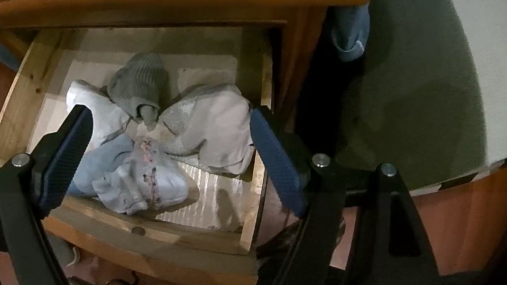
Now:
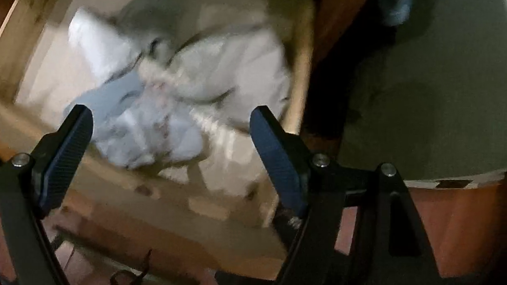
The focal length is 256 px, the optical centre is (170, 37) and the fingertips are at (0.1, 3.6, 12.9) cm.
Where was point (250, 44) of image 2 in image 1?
[215, 102]
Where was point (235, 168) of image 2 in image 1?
[222, 208]
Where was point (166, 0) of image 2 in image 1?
[147, 68]
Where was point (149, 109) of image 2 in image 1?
[138, 164]
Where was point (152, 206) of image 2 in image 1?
[149, 243]
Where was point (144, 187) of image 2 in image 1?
[139, 228]
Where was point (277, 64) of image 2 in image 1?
[241, 116]
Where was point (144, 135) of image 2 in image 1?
[136, 185]
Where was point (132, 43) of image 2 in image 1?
[121, 109]
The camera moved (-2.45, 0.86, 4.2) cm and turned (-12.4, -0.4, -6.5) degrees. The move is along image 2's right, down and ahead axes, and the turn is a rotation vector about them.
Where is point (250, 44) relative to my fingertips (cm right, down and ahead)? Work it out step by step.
In image 1: (215, 102)
Lens distortion: small
With the camera's turn undone = (215, 102) rotated by (12.4, 0.4, 6.5) degrees = (211, 50)
Parallax in x = 211 − 250 = -39 px
Pixels from centre = 211 − 170 = 41 px
Depth = (focal length × move right − pixels from centre × move ahead) ÷ parallax = (256 × (-2.45) − 41 × 4.2) ÷ (-39) = (-627.2 − 172.2) ÷ (-39) = -799.4 ÷ (-39) = 20.5 cm
Right of the camera ≈ 6.7 cm
Down from the camera ≈ 0.6 cm
Offset = (right, down, depth) − fingertips = (6.7, 0.6, 20.5) − (0.1, 3.6, 12.9) = (6.6, -3.0, 7.6) cm
If I closed now, would that point be between the fingertips? no
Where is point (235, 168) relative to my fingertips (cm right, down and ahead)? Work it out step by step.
In image 1: (222, 208)
Lens distortion: too large to triangulate
Depth ≈ 22.6 cm
Right of the camera ≈ 6.5 cm
Down from the camera ≈ 13.2 cm
Offset = (right, down, depth) − fingertips = (6.5, 13.2, 22.6) − (0.1, 3.6, 12.9) = (6.4, 9.6, 9.7) cm
If I closed now, would that point be between the fingertips? no
